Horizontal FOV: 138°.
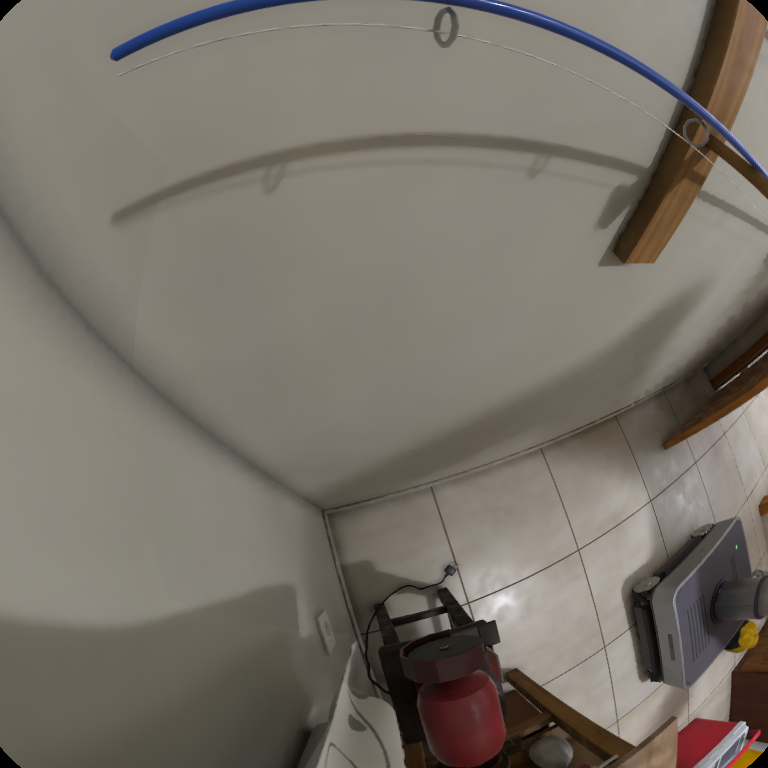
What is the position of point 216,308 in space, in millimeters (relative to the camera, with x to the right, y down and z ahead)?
(-105, -48, 178)

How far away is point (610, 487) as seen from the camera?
106.8 cm

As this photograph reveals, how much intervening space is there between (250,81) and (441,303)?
19.7 centimetres

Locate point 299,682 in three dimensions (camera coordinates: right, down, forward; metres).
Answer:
(-0.112, 0.394, 0.279)

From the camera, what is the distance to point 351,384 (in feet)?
1.018

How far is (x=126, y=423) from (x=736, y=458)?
8.562 feet

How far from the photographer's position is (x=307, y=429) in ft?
1.234

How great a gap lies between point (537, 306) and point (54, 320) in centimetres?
37.8

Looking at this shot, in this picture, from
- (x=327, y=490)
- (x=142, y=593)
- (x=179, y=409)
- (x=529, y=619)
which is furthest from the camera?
(x=529, y=619)

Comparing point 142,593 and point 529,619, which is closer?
point 142,593

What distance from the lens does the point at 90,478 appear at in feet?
0.403

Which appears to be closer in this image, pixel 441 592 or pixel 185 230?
pixel 185 230

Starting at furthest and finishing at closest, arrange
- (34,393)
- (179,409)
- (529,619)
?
1. (529,619)
2. (179,409)
3. (34,393)

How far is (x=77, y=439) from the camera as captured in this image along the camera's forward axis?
0.393 feet

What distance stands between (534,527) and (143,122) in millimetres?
1314

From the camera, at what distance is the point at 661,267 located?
0.862 ft

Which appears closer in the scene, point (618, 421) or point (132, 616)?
point (132, 616)

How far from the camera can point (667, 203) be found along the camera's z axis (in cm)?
15.3

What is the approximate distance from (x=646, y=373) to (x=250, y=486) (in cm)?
104.9

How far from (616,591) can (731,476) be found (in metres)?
1.194

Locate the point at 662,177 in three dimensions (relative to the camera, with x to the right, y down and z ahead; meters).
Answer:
(0.213, -0.158, 0.139)

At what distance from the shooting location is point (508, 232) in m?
0.187

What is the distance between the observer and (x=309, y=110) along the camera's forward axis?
9.6cm
